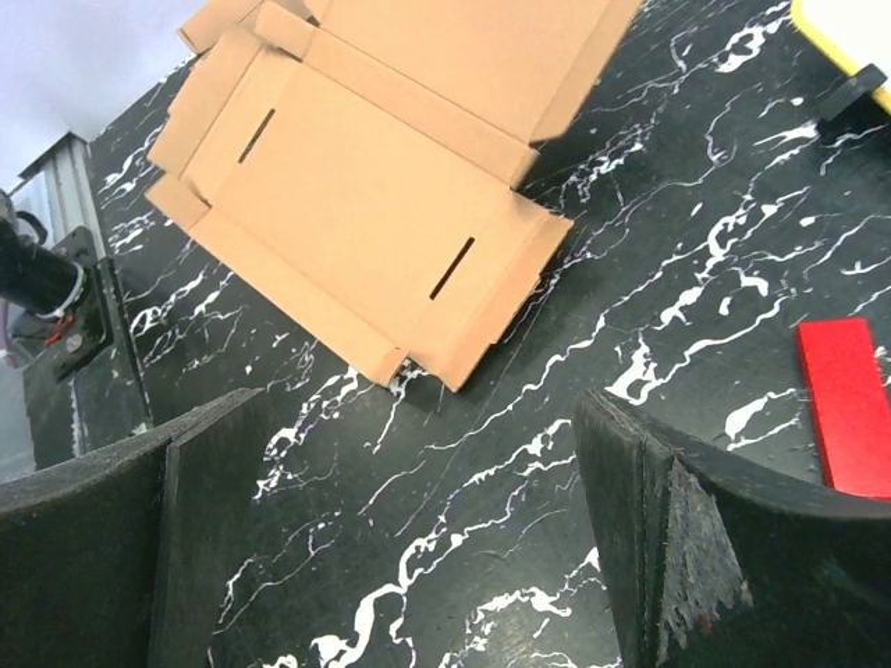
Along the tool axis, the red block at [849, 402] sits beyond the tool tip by 0.051 meters.
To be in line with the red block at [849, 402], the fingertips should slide 0.195 meters right.
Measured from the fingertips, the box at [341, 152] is 0.291 meters away.
